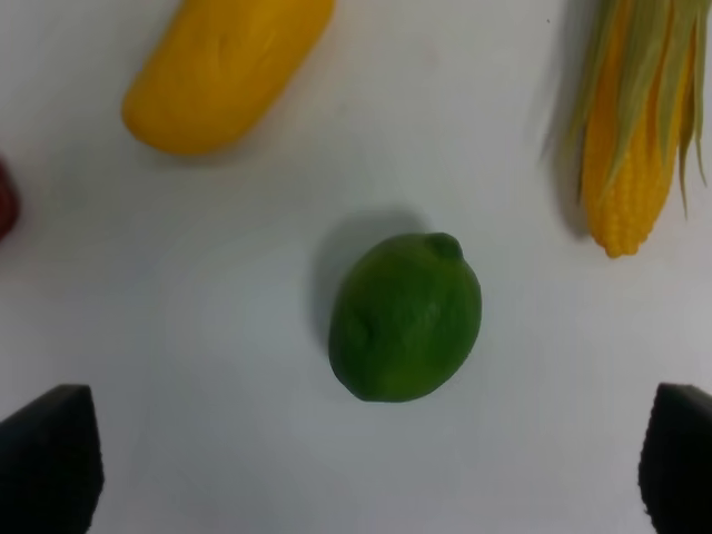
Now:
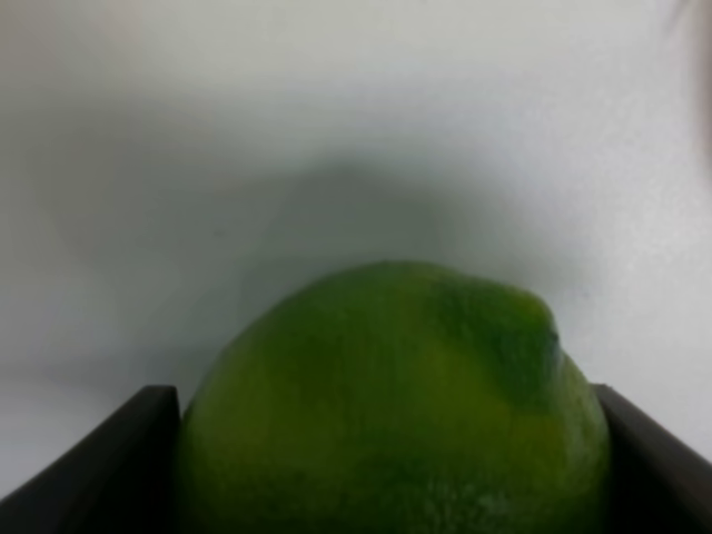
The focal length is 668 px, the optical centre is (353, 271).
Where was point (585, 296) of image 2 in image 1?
[518, 258]
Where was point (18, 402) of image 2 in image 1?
[300, 293]
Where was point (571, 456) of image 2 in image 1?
on the gripper
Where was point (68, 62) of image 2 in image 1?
[344, 168]
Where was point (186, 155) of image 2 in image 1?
[377, 199]
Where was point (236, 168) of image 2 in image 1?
[393, 204]
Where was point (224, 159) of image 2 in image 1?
[389, 201]
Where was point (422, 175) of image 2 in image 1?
[457, 209]
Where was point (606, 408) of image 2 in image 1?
on the gripper
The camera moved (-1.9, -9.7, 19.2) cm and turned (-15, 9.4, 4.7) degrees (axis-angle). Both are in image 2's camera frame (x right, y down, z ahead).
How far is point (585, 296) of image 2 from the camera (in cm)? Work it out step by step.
In image 1: (518, 258)
Lens distortion: small
With the camera's turn undone = (518, 258) rotated by (15, -9.4, -4.7) degrees = (400, 71)
Parallax in y = 71 - 296 = -225 px
Pixels from centre = 71 - 271 = -200 px
Depth = (focal length · move down - pixels from centre · move ahead) / parallax = (668 · (-9.7) - (-200) · 19.2) / (-225) = (-6479.6 - (-3840)) / (-225) = -2639.6 / (-225) = 11.7 cm
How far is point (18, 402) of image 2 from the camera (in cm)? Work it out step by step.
In image 1: (300, 293)
Lens distortion: small
With the camera's turn undone = (300, 293) rotated by (15, -9.4, -4.7) degrees = (179, 123)
Parallax in y = 123 - 402 = -279 px
Pixels from centre = 123 - 271 = -148 px
Depth = (focal length · move down - pixels from centre · move ahead) / parallax = (668 · (-9.7) - (-148) · 19.2) / (-279) = (-6479.6 - (-2841.6)) / (-279) = -3638 / (-279) = 13.0 cm
